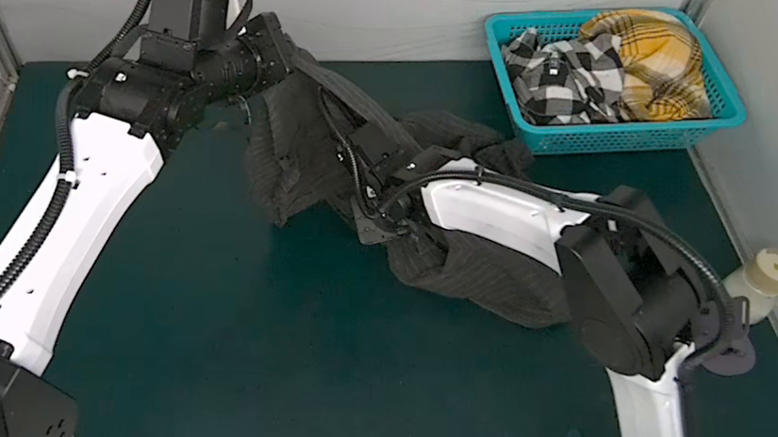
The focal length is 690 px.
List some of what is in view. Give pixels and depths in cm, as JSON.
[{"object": "black white plaid shirt", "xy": [563, 82], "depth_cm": 108.0}, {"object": "teal plastic basket", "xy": [536, 138], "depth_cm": 106.0}]
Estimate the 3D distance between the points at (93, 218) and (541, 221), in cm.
36.3
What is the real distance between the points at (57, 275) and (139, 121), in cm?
12.3
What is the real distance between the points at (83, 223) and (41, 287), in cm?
4.9
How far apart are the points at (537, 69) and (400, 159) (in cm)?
43.2
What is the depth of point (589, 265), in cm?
53.3
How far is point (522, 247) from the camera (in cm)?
61.2
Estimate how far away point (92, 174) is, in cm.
49.2
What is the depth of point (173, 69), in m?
0.579
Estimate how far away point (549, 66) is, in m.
1.111
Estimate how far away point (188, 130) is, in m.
0.566
